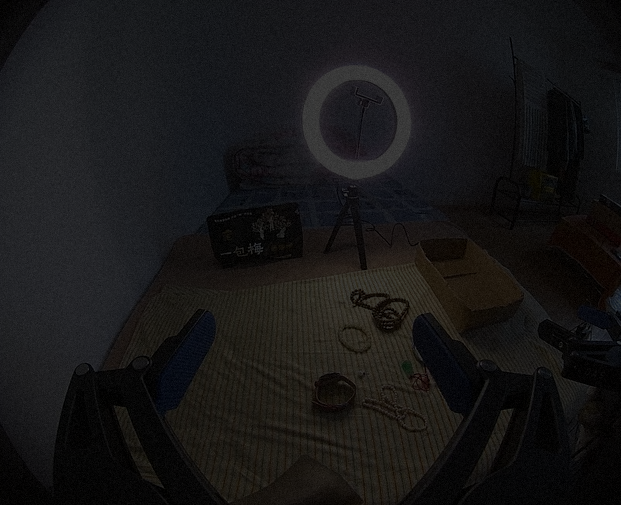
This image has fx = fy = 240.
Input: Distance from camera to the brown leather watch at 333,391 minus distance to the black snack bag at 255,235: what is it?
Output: -280 millimetres
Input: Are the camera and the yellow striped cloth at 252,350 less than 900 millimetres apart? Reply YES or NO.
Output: YES
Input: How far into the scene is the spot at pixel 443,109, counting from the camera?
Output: 1518 millimetres
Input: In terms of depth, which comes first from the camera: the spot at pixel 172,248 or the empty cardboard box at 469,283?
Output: the empty cardboard box at 469,283
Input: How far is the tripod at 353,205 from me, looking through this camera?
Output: 558 millimetres
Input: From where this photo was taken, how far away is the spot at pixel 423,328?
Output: 97 millimetres
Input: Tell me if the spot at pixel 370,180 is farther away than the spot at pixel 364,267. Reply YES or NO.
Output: YES
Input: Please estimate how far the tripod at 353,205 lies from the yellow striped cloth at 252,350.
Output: 386 millimetres
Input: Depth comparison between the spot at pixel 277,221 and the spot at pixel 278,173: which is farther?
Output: the spot at pixel 278,173
